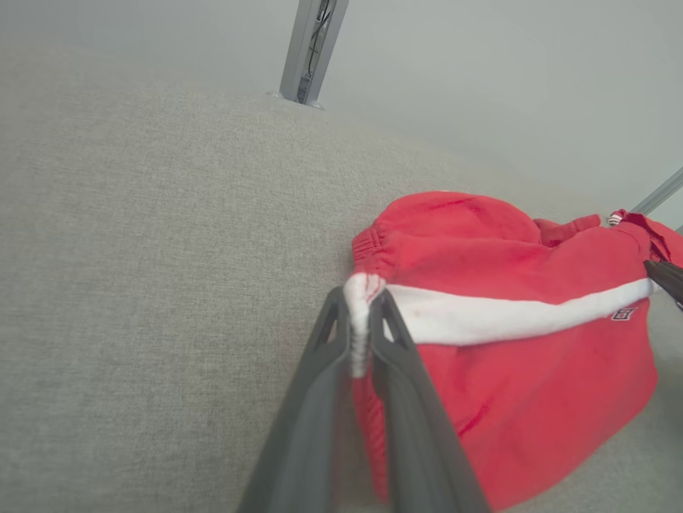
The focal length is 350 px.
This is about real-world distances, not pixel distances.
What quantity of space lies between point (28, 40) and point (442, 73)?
0.601 metres

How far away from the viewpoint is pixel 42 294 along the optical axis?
0.149m

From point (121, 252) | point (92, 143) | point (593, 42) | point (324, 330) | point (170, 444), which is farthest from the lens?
point (593, 42)

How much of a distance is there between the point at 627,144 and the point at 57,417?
1096 millimetres

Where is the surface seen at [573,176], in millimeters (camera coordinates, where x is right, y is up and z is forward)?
(600, 208, 856)

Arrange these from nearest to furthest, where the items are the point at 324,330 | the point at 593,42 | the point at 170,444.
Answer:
the point at 324,330 < the point at 170,444 < the point at 593,42

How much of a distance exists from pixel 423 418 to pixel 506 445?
115 millimetres

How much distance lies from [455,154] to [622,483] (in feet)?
1.141

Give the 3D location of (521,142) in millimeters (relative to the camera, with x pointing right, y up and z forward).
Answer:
(413, 262, 773)

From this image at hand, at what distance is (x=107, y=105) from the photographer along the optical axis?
9.84 inches

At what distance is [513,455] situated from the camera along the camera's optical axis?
0.145 m

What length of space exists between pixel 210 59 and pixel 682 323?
0.749 metres

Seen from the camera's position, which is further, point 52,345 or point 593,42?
point 593,42

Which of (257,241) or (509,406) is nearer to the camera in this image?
(509,406)

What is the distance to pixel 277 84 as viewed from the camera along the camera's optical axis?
0.635 meters

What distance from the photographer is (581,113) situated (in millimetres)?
730

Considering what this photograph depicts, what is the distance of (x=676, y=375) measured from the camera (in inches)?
10.50

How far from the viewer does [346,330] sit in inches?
3.36

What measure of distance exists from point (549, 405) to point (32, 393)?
218mm

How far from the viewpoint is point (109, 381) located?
0.136 metres

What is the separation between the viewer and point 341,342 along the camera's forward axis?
0.082m

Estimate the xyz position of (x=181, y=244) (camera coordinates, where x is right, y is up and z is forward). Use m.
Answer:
(-0.083, 0.006, 0.188)

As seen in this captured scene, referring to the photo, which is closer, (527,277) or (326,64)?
(527,277)
